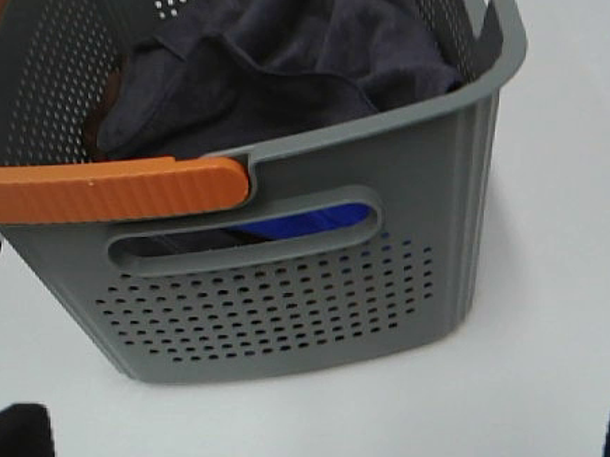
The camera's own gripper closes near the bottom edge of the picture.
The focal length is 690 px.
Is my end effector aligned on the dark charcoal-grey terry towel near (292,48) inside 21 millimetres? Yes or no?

no

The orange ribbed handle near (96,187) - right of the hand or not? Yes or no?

no

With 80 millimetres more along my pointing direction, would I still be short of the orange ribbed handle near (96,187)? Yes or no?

yes

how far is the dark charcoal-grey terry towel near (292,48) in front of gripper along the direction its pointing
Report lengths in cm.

roughly 42 centimetres

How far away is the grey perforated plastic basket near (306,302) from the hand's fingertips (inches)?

roughly 9 inches

